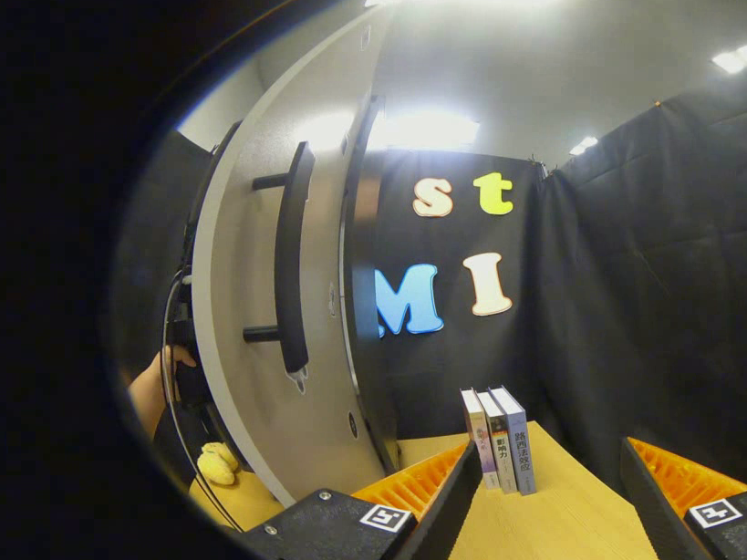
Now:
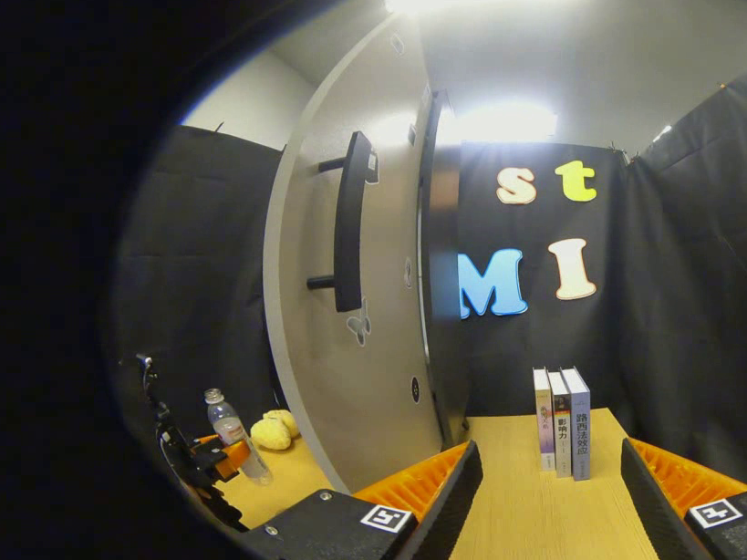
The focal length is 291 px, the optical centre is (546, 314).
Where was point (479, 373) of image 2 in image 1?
[400, 395]
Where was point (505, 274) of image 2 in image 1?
[420, 290]
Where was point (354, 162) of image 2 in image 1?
[297, 180]
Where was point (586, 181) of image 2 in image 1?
[504, 194]
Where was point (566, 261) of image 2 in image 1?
[481, 276]
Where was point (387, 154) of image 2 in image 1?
[318, 165]
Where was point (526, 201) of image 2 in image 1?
[442, 213]
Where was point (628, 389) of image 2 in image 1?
[552, 403]
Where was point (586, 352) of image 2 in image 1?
[505, 368]
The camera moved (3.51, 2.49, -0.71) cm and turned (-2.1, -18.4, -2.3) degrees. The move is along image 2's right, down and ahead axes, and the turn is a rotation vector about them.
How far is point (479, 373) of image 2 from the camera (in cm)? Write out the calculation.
In image 1: (400, 395)
Lens distortion: too large to triangulate
Depth ≈ 105.9 cm
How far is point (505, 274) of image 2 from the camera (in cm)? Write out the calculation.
In image 1: (420, 290)
Lens distortion: too large to triangulate
Depth ≈ 109.3 cm
